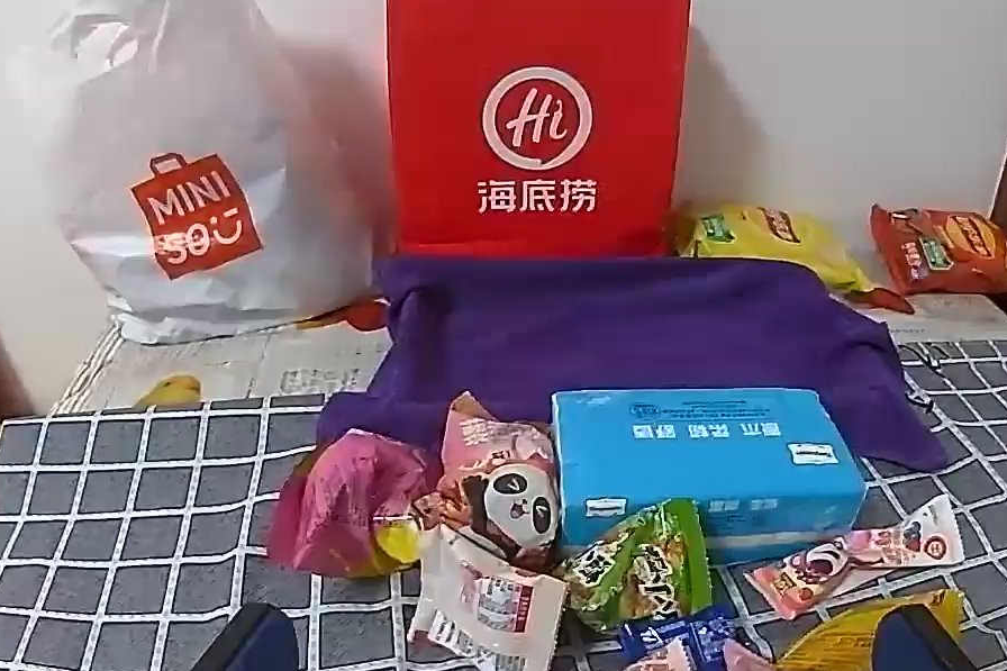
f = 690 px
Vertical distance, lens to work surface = 27.7 cm
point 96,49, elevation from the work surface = 24.7 cm
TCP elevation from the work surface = 16.9 cm
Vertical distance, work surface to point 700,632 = 1.9 cm
